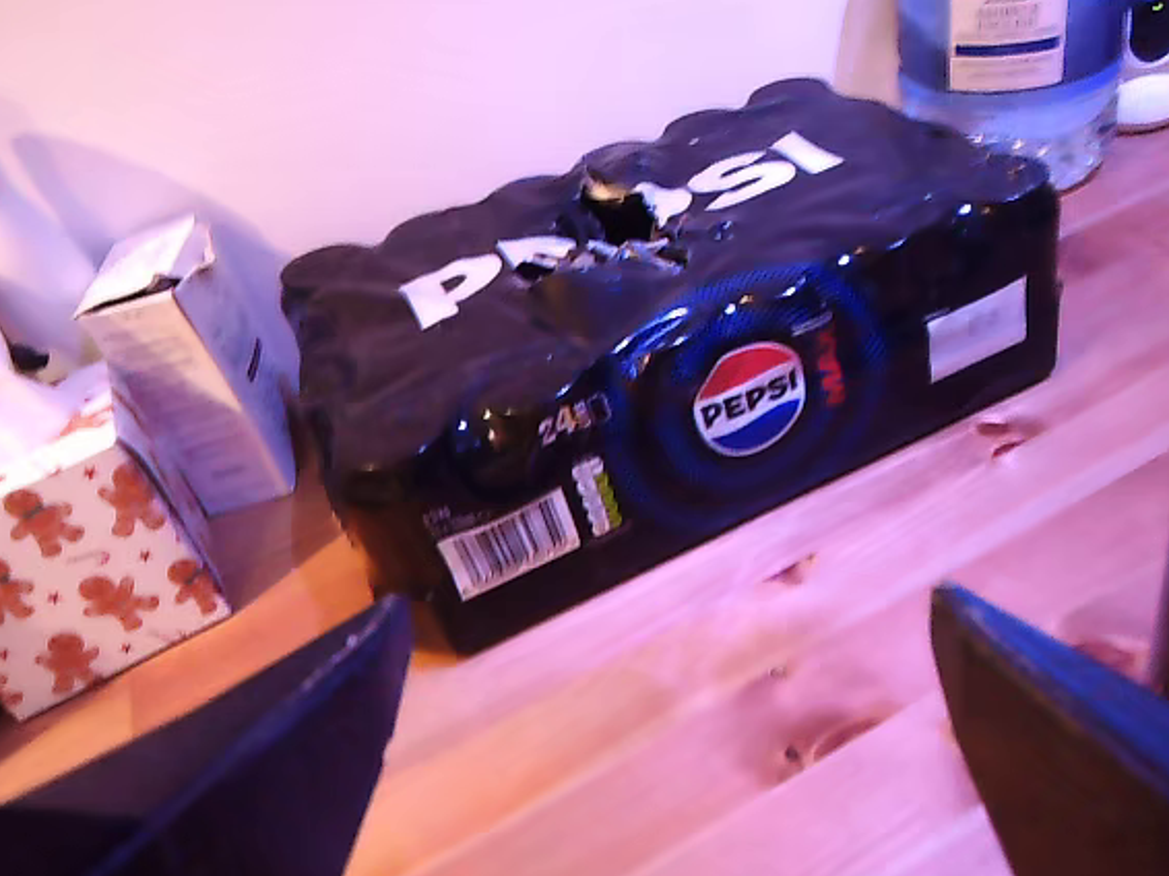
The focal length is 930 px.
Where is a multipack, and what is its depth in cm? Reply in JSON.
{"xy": [684, 350], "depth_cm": 42.4}
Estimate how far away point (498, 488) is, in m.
0.41
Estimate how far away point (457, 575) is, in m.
0.42
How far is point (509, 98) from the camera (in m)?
0.61
